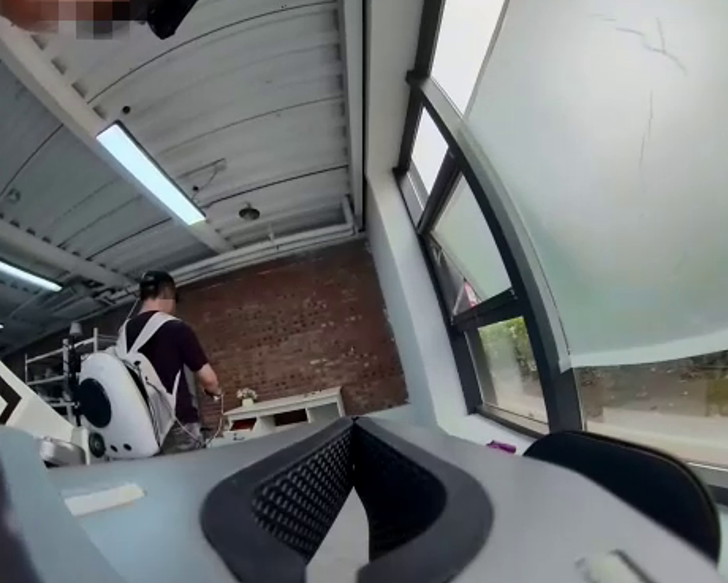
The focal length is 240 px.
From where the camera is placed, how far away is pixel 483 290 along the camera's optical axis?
146.1cm

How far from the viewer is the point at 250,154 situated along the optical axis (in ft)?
5.83

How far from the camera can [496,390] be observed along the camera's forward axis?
1479mm

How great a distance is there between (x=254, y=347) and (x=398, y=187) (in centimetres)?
231.2

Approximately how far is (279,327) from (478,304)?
2211 mm

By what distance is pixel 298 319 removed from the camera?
2.73m

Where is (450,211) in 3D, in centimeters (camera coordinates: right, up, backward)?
(57.3, 53.6, -152.8)

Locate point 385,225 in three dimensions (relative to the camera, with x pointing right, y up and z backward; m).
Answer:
(0.170, 0.526, -1.893)

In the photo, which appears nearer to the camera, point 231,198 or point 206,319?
point 231,198

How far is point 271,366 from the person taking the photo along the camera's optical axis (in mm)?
2587

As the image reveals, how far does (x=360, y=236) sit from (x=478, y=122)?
2115 mm

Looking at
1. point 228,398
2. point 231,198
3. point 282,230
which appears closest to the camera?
point 231,198

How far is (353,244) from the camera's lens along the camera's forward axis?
117.36 inches

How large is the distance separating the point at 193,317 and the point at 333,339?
185.5cm

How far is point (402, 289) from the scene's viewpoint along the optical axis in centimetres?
176.4

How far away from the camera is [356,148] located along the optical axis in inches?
71.95

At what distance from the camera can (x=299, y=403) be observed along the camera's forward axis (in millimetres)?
2036

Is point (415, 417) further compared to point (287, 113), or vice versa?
point (415, 417)

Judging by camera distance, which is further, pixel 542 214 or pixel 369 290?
pixel 369 290

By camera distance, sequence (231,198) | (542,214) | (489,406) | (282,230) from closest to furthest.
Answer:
(542,214)
(489,406)
(231,198)
(282,230)

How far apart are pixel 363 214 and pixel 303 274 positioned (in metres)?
1.01

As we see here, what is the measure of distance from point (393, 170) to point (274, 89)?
1.15m

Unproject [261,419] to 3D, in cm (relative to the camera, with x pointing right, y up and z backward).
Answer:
(-98.6, -122.3, -203.7)
